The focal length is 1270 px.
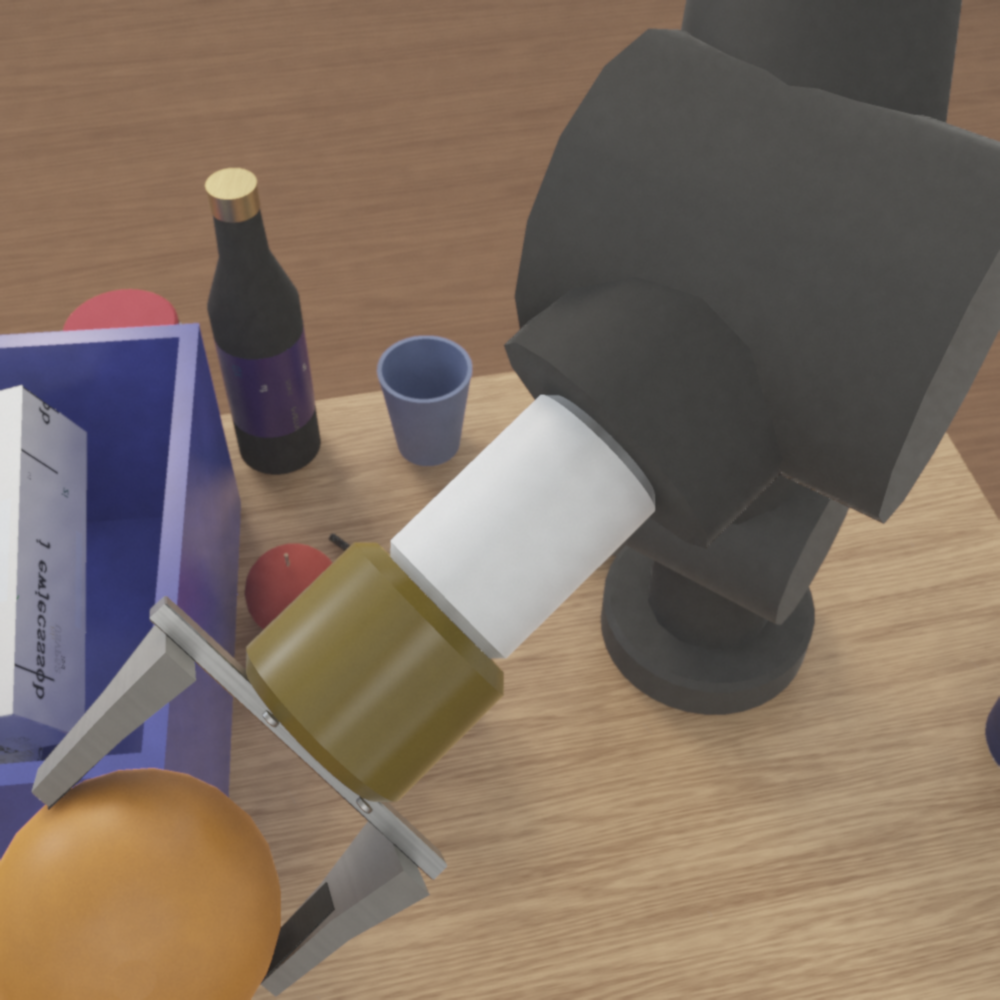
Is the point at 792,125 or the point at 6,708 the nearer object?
the point at 792,125

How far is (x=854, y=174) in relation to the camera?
0.996 ft

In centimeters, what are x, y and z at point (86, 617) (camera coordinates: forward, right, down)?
(83.0, -27.1, 7.7)

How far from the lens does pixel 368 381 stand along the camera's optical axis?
85.11 inches

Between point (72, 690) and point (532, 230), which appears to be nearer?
point (532, 230)

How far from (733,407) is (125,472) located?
61.3 cm

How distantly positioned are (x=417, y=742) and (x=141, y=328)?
0.510 metres

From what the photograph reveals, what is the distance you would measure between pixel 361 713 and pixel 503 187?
2.295m

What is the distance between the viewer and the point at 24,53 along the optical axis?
110.36 inches

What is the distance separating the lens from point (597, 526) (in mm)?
330

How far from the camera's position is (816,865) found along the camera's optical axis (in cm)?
72.9

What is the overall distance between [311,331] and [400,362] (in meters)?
1.380

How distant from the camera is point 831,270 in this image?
0.300m

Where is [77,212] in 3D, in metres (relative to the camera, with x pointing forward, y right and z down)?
(2.448, -0.815, -0.555)

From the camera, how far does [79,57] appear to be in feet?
9.169

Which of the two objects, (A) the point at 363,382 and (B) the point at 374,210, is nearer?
(A) the point at 363,382

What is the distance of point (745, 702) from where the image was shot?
0.779 meters
